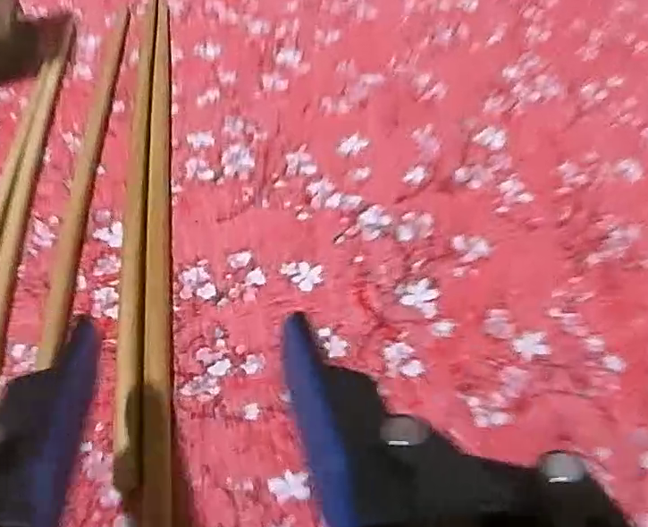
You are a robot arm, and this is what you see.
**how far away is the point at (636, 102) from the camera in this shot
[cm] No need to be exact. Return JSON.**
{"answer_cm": 22}

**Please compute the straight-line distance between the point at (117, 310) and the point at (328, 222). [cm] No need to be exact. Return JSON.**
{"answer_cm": 7}

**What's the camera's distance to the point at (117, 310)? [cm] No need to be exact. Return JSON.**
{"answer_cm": 16}

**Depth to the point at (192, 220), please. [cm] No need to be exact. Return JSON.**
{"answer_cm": 18}

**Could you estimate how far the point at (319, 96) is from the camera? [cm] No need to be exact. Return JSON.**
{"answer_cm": 22}

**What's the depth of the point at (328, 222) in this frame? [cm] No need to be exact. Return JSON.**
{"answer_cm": 18}

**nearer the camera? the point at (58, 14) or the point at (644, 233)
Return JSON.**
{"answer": "point at (644, 233)"}

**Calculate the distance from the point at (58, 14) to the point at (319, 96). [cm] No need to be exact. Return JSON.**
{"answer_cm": 17}

